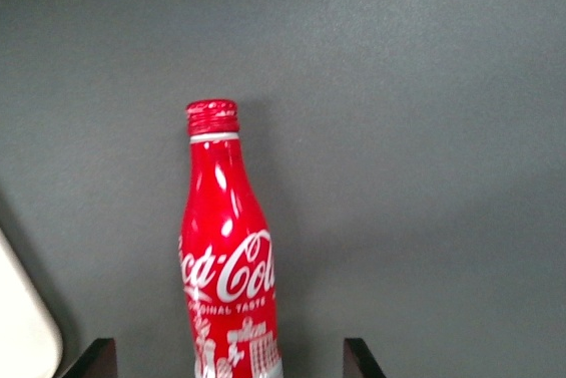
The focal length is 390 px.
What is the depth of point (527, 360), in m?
0.25
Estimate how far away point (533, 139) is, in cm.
22.8
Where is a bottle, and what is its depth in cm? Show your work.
Pixel: (223, 242)
Endpoints: (182, 274), (272, 266)
Span in pixels = √((272 − 182)² + (274 − 266)²) = 90 px
Actual span ≈ 4.9 cm
Depth = focal length × actual span ÷ span in pixels = 390 × 4.9 ÷ 90 = 21.2 cm
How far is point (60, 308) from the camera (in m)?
0.26
